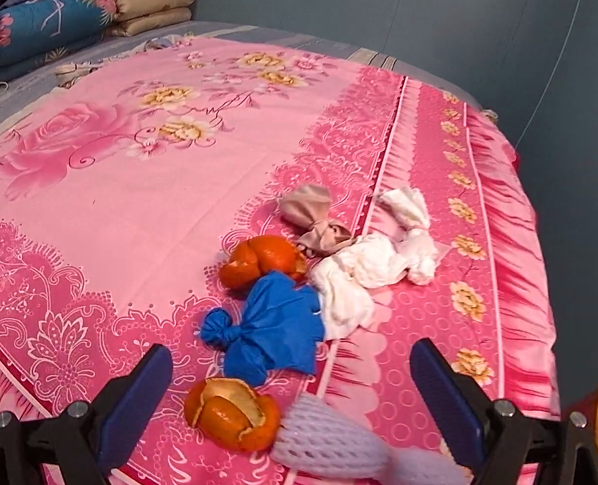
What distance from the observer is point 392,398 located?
0.700 feet

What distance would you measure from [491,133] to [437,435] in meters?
0.76

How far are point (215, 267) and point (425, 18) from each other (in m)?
1.62

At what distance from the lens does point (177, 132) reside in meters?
0.44

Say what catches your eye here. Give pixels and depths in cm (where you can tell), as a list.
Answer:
- white foam fruit net (354, 454)
- pink floral bedspread (103, 201): 30.9 cm
- beige wad (316, 217): 31.0 cm
- blue knotted bag (270, 329): 20.6 cm

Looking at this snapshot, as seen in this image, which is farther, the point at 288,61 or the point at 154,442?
the point at 288,61

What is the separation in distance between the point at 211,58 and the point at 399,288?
0.82 m

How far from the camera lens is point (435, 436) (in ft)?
0.63

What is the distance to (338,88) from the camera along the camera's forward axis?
0.66 metres

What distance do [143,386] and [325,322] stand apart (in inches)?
6.85

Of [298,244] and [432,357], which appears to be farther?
[298,244]

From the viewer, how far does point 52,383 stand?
15.8 cm

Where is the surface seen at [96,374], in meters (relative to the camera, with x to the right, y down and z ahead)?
(-0.155, 0.098, 0.178)

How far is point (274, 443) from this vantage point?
0.16 metres

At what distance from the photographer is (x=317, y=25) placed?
1369mm

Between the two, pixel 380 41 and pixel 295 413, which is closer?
pixel 295 413

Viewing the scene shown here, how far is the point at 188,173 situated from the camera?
14.53 inches

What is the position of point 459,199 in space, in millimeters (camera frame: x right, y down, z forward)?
(255, -72, 434)
